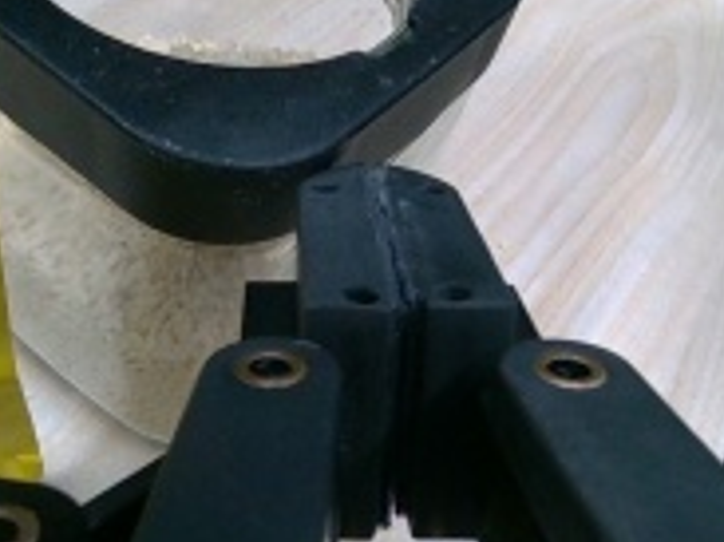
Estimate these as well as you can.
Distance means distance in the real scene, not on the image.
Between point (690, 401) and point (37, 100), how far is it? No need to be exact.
15cm
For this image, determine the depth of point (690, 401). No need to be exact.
19cm
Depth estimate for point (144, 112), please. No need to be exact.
9cm
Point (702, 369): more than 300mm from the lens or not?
no
